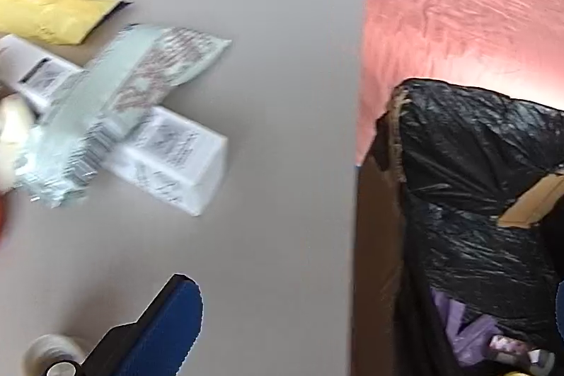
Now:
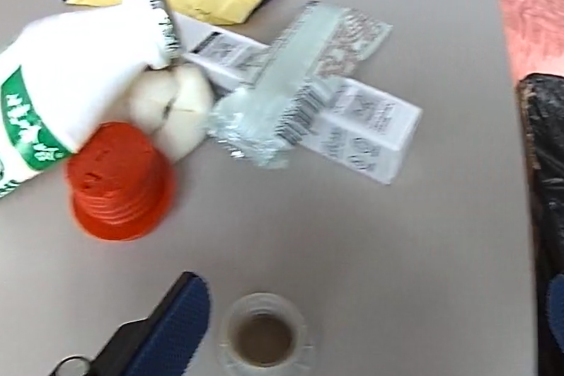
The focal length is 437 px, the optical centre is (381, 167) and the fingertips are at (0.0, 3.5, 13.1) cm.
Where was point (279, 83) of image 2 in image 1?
[73, 121]
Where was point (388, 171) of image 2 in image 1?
[195, 202]
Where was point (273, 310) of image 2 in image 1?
[63, 350]
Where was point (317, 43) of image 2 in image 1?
[120, 73]
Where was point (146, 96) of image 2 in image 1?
out of view
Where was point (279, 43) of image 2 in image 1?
[81, 76]
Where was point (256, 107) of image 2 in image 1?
[48, 148]
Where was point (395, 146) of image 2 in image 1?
[191, 181]
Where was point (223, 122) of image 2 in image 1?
[24, 161]
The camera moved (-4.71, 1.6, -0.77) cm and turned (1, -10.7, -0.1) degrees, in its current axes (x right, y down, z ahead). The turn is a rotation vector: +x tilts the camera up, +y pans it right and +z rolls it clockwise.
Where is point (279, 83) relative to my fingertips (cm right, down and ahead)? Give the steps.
Match in image 1: (73, 121)
Lens distortion: too large to triangulate
Depth by eye: about 14.8 cm
Right of the camera: about -3.6 cm
Down from the camera: about -2.9 cm
From the fingertips = (right, down, depth) - fingertips = (-3.6, -2.9, 14.8) - (0.0, 3.5, 13.1) = (-3.6, -6.4, 1.7) cm
Between the fingers? no
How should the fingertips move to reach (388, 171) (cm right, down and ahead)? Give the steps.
Match in image 1: (195, 202)
Lens distortion: too large to triangulate
Depth by eye: about 18.4 cm
Right of the camera = (x - centre x) * depth / focal length = (388 - 381) * 18.4 / 437 = 0.3 cm
Down from the camera = (y - centre y) * depth / focal length = (171 - 167) * 18.4 / 437 = 0.2 cm
From the fingertips = (right, down, depth) - fingertips = (0.3, 0.2, 18.4) - (0.0, 3.5, 13.1) = (0.3, -3.3, 5.3) cm
Between the fingers? no
